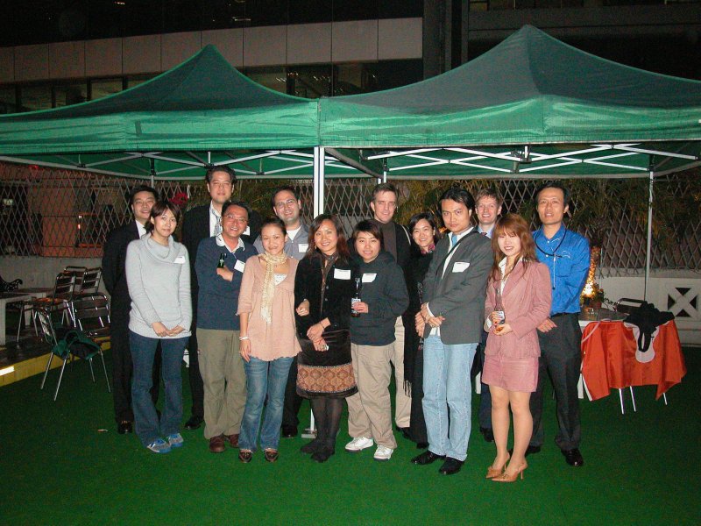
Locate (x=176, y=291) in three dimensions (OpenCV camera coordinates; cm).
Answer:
(-106, 17, 336)

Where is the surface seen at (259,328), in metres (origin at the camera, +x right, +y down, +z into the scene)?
(-0.52, 0.38, 3.19)

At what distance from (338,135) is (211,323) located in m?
1.38

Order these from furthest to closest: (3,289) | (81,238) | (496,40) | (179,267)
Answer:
(496,40)
(81,238)
(3,289)
(179,267)

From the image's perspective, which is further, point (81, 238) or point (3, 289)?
point (81, 238)

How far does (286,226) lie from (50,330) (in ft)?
8.15

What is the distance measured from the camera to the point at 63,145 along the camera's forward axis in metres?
3.62

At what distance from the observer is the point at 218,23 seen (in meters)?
13.5

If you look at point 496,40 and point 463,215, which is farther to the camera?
point 496,40

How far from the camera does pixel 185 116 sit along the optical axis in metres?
3.44

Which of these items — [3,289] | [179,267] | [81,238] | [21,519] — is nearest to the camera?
[21,519]

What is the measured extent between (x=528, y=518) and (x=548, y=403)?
82.5 inches

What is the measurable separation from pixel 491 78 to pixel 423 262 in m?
1.26

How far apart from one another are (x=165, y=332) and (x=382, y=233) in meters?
1.43

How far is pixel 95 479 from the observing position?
3.08 meters

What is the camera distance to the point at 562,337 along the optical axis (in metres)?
3.21

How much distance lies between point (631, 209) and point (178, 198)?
590cm

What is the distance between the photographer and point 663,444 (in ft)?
11.9

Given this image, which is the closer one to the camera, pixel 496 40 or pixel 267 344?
pixel 267 344

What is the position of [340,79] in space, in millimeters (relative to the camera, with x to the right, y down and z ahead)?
(-236, -4296, 12969)

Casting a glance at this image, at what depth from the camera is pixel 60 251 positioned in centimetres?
1020

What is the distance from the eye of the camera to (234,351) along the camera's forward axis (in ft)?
11.3

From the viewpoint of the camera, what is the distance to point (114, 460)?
333 cm
